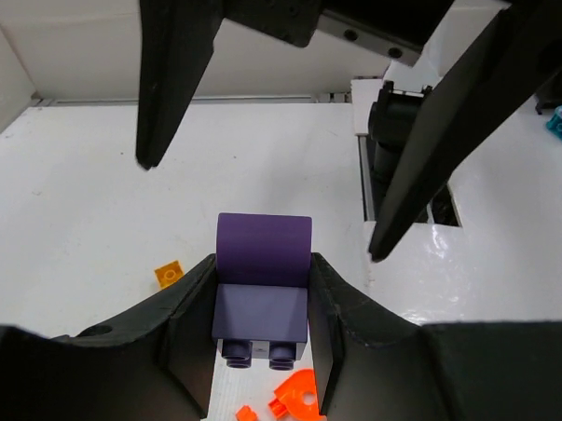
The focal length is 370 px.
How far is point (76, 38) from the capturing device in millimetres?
763

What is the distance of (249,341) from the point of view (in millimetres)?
117

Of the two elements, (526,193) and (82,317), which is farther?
(526,193)

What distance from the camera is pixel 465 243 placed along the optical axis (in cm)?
47.0

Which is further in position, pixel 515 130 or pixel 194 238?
pixel 515 130

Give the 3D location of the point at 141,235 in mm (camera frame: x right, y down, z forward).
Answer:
(-197, 35, 511)

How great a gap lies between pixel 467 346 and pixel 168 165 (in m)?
0.626

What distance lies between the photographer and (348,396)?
0.059m

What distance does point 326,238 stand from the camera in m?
0.489

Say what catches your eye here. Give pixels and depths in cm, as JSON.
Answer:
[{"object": "large purple lego", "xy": [262, 280], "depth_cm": 12.6}]

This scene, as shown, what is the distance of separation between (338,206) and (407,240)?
0.107 meters

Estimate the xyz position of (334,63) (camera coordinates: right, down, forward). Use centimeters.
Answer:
(10.8, -30.0, 75.2)

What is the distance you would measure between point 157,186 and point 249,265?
497 mm

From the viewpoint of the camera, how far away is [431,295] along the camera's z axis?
419 millimetres

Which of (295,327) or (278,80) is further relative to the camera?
(278,80)

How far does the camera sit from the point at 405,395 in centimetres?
4.3

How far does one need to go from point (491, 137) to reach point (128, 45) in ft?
2.380

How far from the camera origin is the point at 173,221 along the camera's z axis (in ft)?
1.726
